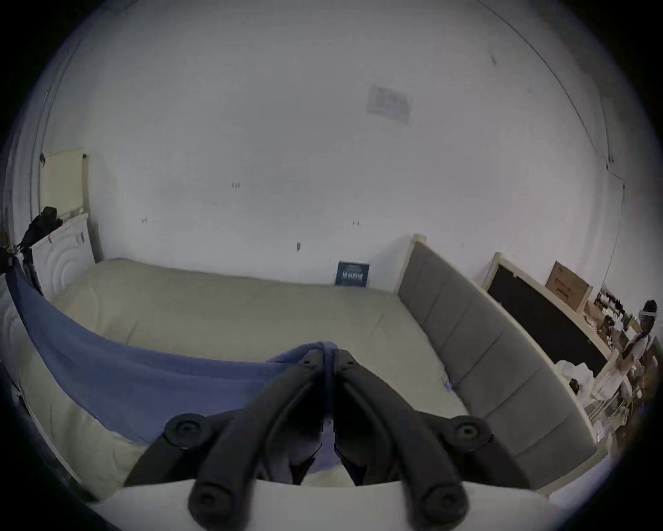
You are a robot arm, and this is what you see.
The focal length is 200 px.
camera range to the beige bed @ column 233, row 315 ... 0.692 metres
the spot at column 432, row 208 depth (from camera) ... 0.959 metres
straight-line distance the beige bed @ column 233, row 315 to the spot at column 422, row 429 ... 0.782 metres
